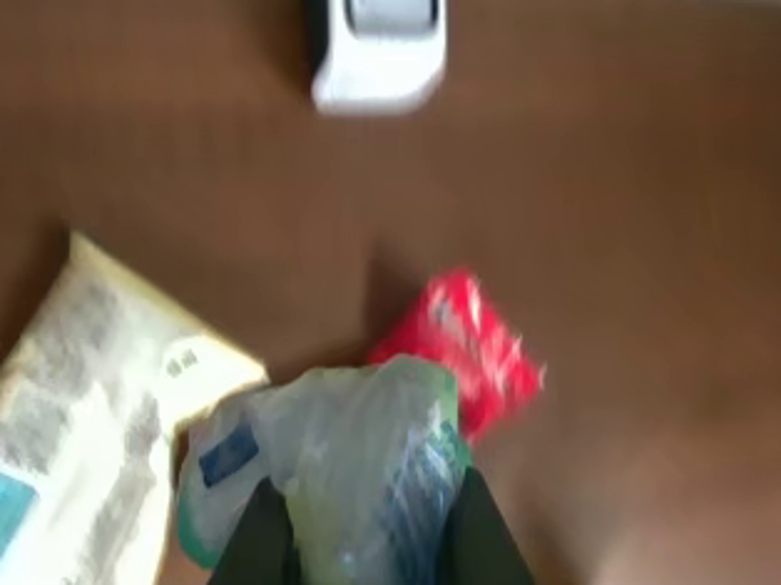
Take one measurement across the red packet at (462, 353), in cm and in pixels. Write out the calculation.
Real span ≈ 10.2 cm
Opposite edges: (411, 311), (522, 403)
Span in the image = √((522 - 411)² + (403 - 311)²) = 144 px
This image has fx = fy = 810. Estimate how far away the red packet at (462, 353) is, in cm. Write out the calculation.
Depth = focal length × real span / span in the image = 810 × 10.2 / 144 = 57.4 cm
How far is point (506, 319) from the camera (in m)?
0.608
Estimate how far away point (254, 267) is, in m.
0.531
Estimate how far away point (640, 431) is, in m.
0.640
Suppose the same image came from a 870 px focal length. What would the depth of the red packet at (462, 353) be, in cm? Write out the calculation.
Depth = focal length × real span / span in the image = 870 × 10.2 / 144 = 61.6 cm
